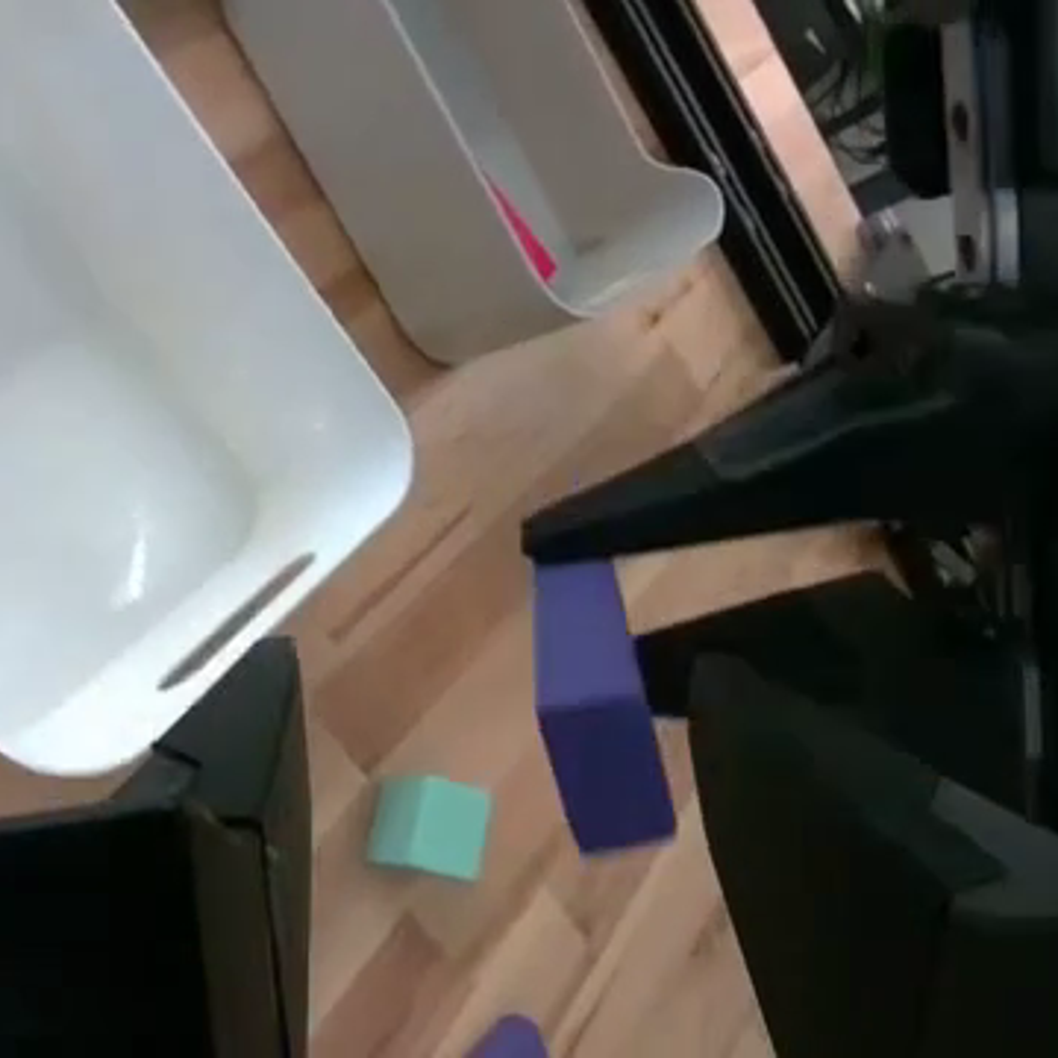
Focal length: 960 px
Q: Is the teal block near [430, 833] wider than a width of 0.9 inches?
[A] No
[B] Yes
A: [B]
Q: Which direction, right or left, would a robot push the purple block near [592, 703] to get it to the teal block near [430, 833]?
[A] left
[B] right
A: [A]
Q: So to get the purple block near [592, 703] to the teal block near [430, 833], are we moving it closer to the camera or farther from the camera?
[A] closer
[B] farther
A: [B]
